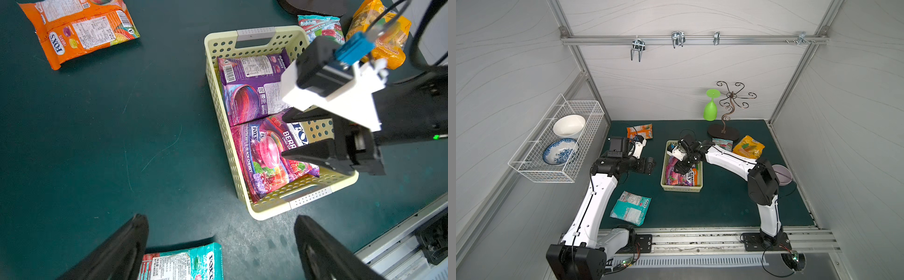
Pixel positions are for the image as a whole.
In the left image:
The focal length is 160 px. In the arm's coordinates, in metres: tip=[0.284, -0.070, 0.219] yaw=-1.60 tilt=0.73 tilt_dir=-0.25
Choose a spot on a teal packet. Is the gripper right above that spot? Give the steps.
Teal packet: pixel (181, 262)
Where the gripper would land: (200, 192)
Offset right in the picture ≈ -0.027 m
Offset up in the picture ≈ -0.098 m
Picture right, in the arm's axes = (cos(yaw), sin(yaw)) = (cos(-1.60), sin(-1.60)) = (-0.029, -1.000)
Picture up, in the arm's axes = (-sin(yaw), cos(yaw)) = (1.000, -0.029)
Move = offset right × picture right + offset up × picture up = -0.027 × (-0.029, -1.000) + (-0.098) × (1.000, -0.029) = (-0.097, 0.030) m
New position = tip + move = (0.284, -0.070) + (-0.097, 0.030) = (0.187, -0.040) m
Distance to move = √((-0.097)² + 0.030²) = 0.102 m
Lined up (within 0.02 m)? 0.102 ≥ 0.02, so no
